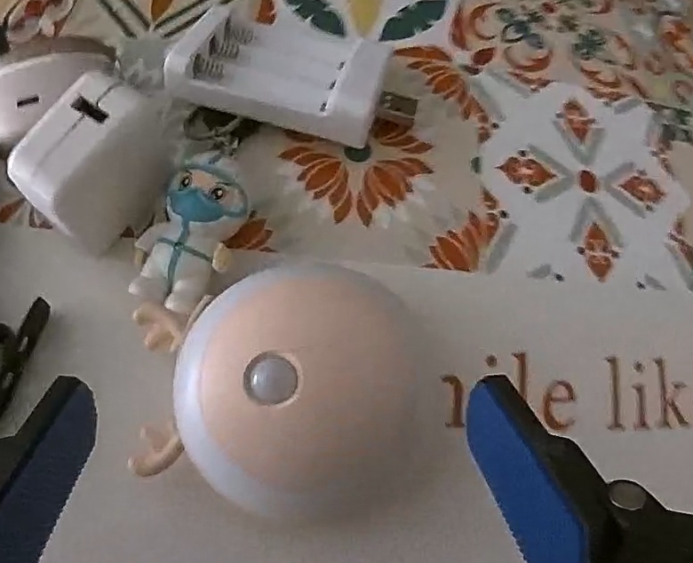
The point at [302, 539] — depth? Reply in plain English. 14.5 centimetres or so.
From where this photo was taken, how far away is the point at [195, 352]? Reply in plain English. 13.3 centimetres.
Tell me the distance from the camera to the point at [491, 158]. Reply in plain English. Depth: 19.6 centimetres.
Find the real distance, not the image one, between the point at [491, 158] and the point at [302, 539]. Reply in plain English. That's roughly 14.5 centimetres.
